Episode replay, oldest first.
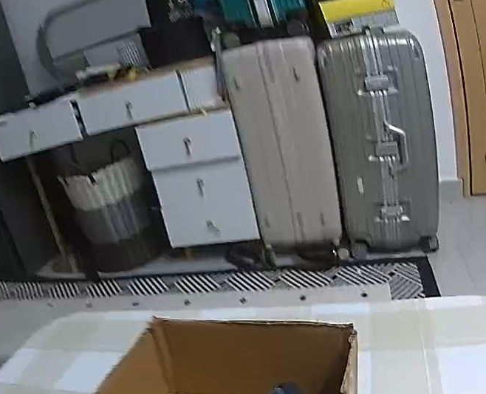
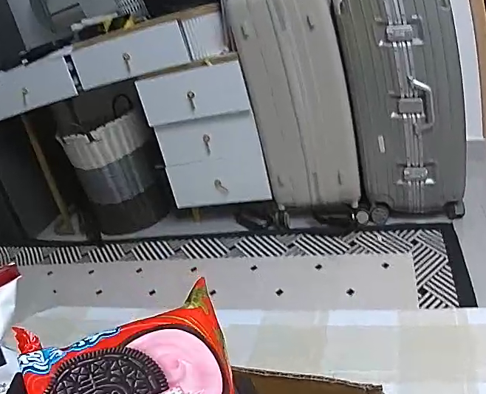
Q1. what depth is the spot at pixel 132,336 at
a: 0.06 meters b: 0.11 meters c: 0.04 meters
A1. b

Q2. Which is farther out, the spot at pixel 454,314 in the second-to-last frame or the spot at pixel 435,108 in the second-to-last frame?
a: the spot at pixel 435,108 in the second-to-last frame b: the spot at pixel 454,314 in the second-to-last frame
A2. a

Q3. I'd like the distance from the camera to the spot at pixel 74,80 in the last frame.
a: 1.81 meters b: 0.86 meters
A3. a

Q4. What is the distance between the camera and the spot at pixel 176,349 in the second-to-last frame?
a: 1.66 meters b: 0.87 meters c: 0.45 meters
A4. c

